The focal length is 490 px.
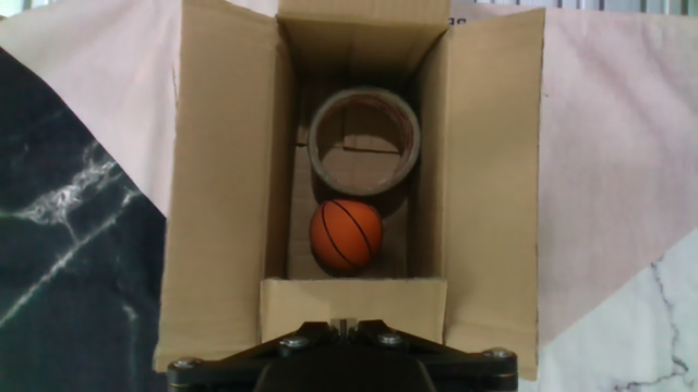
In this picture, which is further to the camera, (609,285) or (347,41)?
(609,285)

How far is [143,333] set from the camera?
16.68 inches

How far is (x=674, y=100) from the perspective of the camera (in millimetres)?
453

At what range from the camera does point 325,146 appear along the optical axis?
433 millimetres

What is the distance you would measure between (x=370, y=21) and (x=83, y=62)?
28.1cm

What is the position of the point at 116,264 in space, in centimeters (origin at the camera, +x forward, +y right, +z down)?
(42.7, -20.4, 6.3)

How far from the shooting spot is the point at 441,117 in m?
0.30

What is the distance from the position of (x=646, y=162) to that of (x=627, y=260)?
0.297 feet

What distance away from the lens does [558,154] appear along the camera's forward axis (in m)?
0.45

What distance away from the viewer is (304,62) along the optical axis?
1.261ft

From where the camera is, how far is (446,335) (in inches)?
11.21

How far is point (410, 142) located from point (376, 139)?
5.1 cm

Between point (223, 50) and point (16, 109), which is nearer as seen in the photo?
point (223, 50)

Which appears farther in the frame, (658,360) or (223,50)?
(658,360)

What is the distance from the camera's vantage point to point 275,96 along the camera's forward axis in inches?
11.88

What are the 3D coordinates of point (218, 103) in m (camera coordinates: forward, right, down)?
(0.275, -0.075, -0.049)

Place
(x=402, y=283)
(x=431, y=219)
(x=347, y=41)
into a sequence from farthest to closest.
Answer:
(x=347, y=41)
(x=431, y=219)
(x=402, y=283)

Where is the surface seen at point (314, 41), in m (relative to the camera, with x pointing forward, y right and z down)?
(0.338, -0.026, -0.102)

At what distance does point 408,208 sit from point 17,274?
34.1 centimetres

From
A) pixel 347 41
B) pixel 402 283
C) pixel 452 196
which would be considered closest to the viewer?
pixel 402 283

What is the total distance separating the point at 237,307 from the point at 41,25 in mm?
314

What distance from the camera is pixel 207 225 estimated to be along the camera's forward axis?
270 millimetres

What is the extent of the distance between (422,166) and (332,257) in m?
0.10
